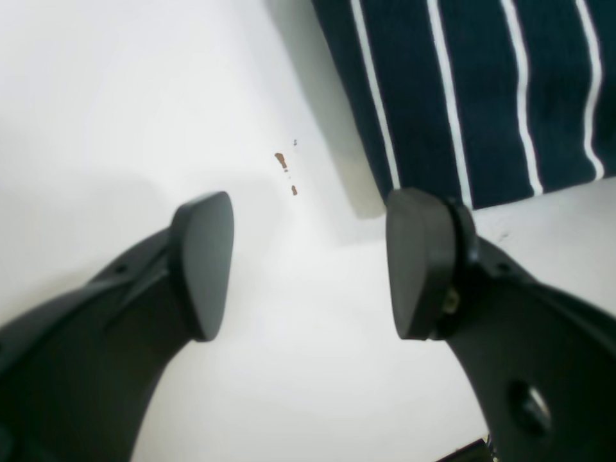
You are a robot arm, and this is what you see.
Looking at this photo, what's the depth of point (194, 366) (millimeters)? 196 millimeters
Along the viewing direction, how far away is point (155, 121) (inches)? 7.2 inches
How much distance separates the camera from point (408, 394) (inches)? 7.5 inches
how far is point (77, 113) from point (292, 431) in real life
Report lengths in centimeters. 20.7 centimeters
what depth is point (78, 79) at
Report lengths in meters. 0.182 meters
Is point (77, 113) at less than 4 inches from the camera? no
